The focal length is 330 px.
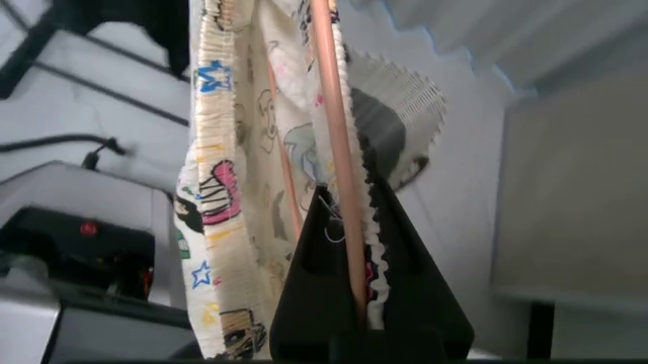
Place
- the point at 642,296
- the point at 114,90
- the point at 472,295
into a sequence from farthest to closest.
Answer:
the point at 472,295
the point at 114,90
the point at 642,296

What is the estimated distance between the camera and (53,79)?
956 mm

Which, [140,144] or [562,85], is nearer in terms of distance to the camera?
[140,144]

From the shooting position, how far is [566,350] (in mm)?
1021

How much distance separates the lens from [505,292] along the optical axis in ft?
3.77

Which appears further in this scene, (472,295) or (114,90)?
(472,295)

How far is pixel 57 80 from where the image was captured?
0.96 m

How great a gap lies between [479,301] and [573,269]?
340 millimetres

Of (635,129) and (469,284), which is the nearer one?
(635,129)

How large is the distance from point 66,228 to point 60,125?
42.9cm

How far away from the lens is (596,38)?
44.75 inches

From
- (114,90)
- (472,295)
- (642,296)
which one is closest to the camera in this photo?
(642,296)

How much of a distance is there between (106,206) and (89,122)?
15.76 inches

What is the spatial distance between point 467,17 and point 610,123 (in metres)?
0.61

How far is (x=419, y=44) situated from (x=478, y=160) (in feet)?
1.80

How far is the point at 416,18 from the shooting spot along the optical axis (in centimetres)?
136.5

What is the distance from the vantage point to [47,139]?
918 mm

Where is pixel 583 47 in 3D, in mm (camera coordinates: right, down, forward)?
(961, -493, 1180)

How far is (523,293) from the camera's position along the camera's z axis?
1083 millimetres

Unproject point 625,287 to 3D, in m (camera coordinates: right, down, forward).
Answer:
(0.808, 0.284, 0.855)

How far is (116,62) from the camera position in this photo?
1.02 m

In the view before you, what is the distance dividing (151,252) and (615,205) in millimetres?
1262

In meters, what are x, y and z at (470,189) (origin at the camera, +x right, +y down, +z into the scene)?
(0.592, 0.032, 1.296)
